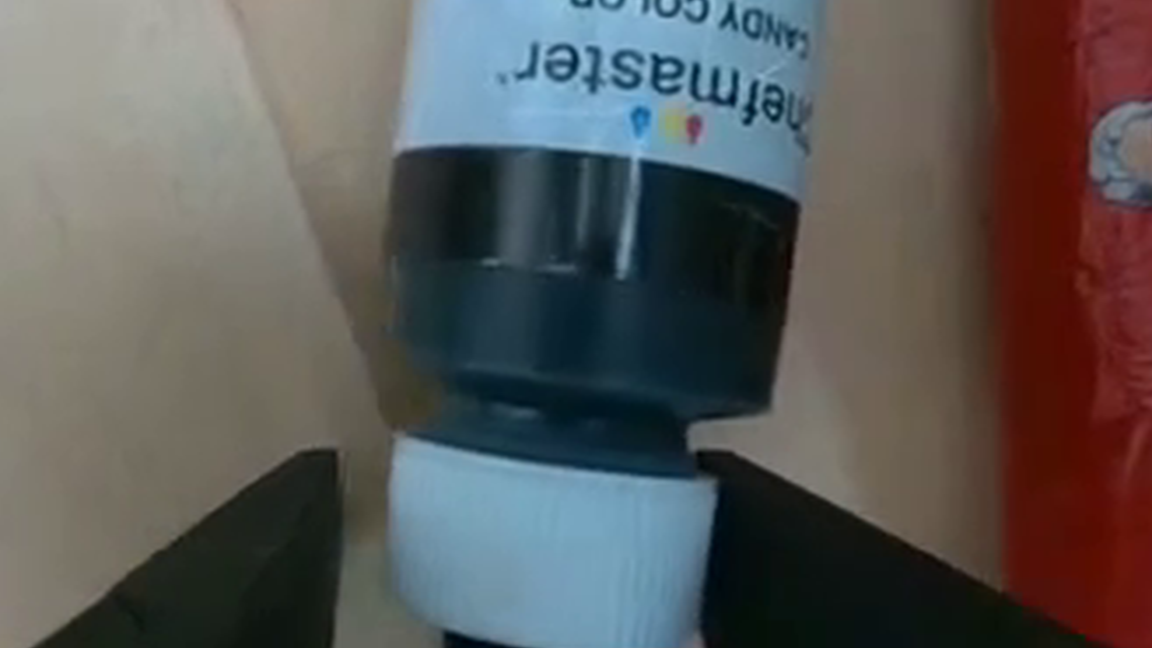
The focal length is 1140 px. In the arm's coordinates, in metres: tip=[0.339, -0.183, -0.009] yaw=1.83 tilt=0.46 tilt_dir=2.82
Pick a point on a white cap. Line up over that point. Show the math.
White cap: pixel (551, 558)
Spot straight below the gripper: (521, 493)
Gap right in the picture ≈ -0.006 m (measured parallel to the ground, though from here the point appears right of the landing spot)
Gap up in the picture ≈ -0.002 m
Picture right, in the arm's axes = (cos(yaw), sin(yaw)) = (cos(1.83), sin(1.83)) = (-0.256, 0.967)
Picture up, in the arm's axes = (-sin(yaw), cos(yaw)) = (-0.967, -0.256)
Move = gap right · picture right + gap up · picture up = -0.006 · (-0.256, 0.967) + (-0.002) · (-0.967, -0.256) = (0.003, -0.005) m
New position = tip + move = (0.339, -0.183) + (0.003, -0.005) = (0.342, -0.188) m
Length of the move = √(0.003² + (-0.005)²) = 0.006 m
Lined up to begin with (within 0.02 m)? 0.006 < 0.02, so yes
